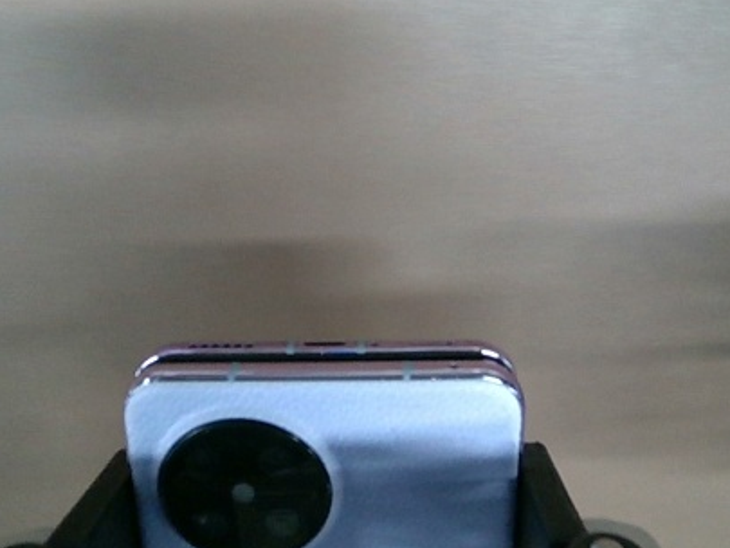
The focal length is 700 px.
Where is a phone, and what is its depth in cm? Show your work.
Pixel: (321, 500)
Opposite edges: (137, 491), (514, 491)
Apparent span = 514 − 137 = 377 px
Real span ≈ 6.9 cm
Distance = focal length × real span / apparent span = 700 × 6.9 / 377 = 12.8 cm
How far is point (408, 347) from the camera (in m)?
0.132
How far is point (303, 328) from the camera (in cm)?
23.8
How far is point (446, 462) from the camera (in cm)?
12.6
